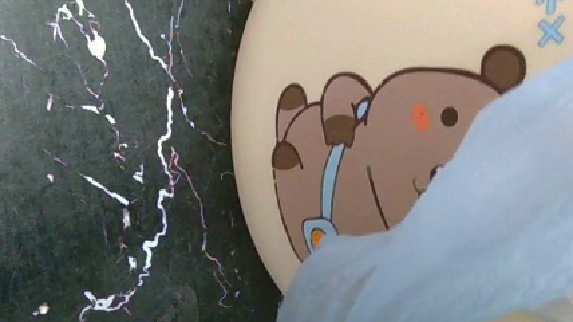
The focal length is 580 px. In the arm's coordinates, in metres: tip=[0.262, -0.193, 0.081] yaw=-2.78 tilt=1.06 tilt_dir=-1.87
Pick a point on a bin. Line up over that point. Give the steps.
Bin: at (394, 65)
Spot straight below the gripper: (145, 266)
Offset right in the image ≈ 0.020 m
Offset up in the image ≈ 0.059 m
Image right, in the arm's axes = (cos(yaw), sin(yaw)) = (cos(-2.78), sin(-2.78)) = (-0.935, -0.354)
Image up, in the arm's axes = (-sin(yaw), cos(yaw)) = (0.354, -0.935)
Move = offset right * image right + offset up * image up = 0.020 * (-0.935, -0.354) + 0.059 * (0.354, -0.935) = (0.002, -0.062) m
Target = tip + move = (0.262, -0.193) + (0.002, -0.062) = (0.264, -0.255) m
Distance to move = sqrt(0.002^2 + (-0.062)^2) = 0.062 m
Already lined up (within 0.02 m)? 0.062 >= 0.02, so no
